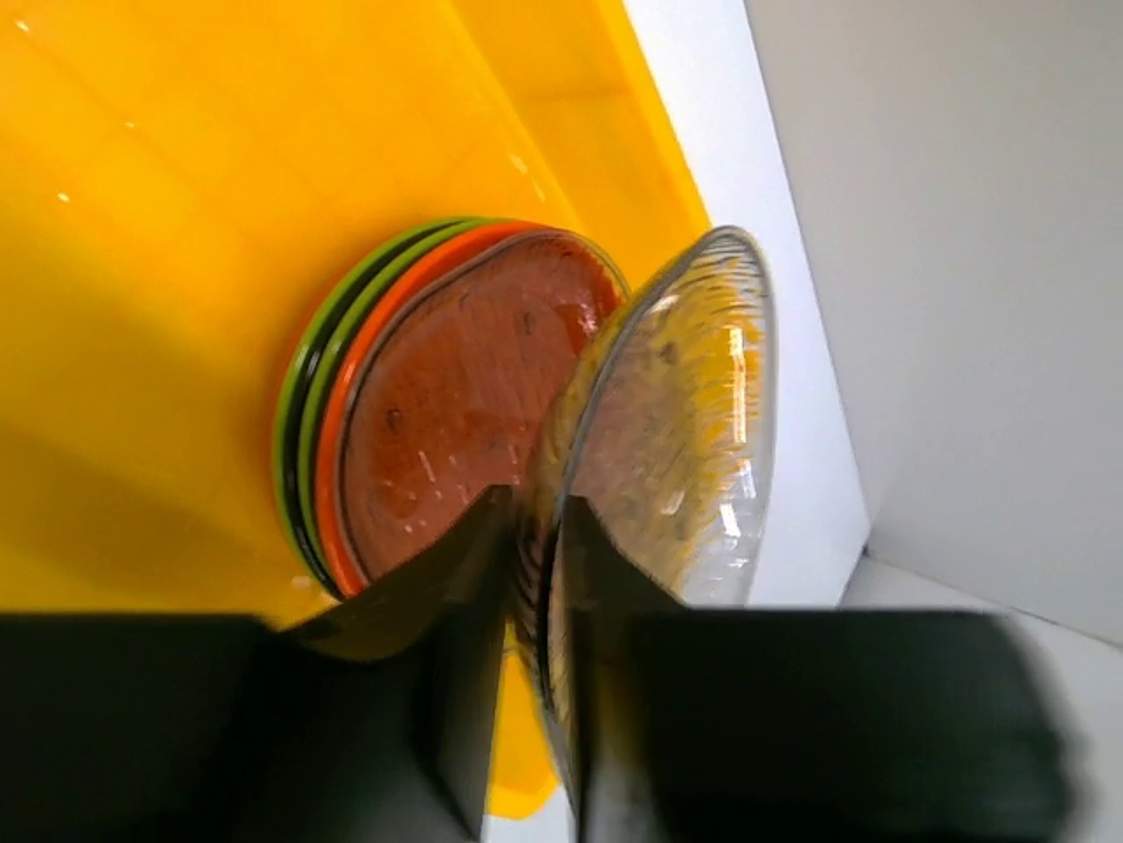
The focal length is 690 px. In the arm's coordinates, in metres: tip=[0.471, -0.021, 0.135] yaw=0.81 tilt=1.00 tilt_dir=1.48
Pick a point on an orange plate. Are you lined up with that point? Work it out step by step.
Orange plate: pixel (481, 237)
Where the gripper would land if lowered straight down: (348, 435)
Offset right in the picture ~ 0.048 m
Offset up in the picture ~ 0.051 m
Picture right, in the arm's axes = (cos(yaw), sin(yaw)) = (cos(0.81), sin(0.81)) = (0.689, 0.724)
Picture up, in the arm's axes = (-sin(yaw), cos(yaw)) = (-0.724, 0.689)
Move = offset right * picture right + offset up * picture up = 0.048 * (0.689, 0.724) + 0.051 * (-0.724, 0.689) = (-0.004, 0.070) m
Goal = tip + move = (0.471, -0.021) + (-0.004, 0.070) = (0.467, 0.049) m
Length of the move = sqrt((-0.004)**2 + 0.070**2) = 0.070 m
Lined up (within 0.02 m)? 0.070 >= 0.02, so no
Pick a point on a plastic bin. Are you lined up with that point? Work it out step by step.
Plastic bin: pixel (207, 157)
Where the gripper would land if lowered straight down: (348, 435)
Offset right in the picture ~ -0.007 m
Offset up in the picture ~ 0.073 m
Picture right, in the arm's axes = (cos(yaw), sin(yaw)) = (cos(0.81), sin(0.81)) = (0.689, 0.724)
Picture up, in the arm's axes = (-sin(yaw), cos(yaw)) = (-0.724, 0.689)
Move = offset right * picture right + offset up * picture up = -0.007 * (0.689, 0.724) + 0.073 * (-0.724, 0.689) = (-0.058, 0.045) m
Goal = tip + move = (0.471, -0.021) + (-0.058, 0.045) = (0.413, 0.024) m
Length of the move = sqrt((-0.058)**2 + 0.045**2) = 0.073 m
Lined up (within 0.02 m)? 0.073 >= 0.02, so no
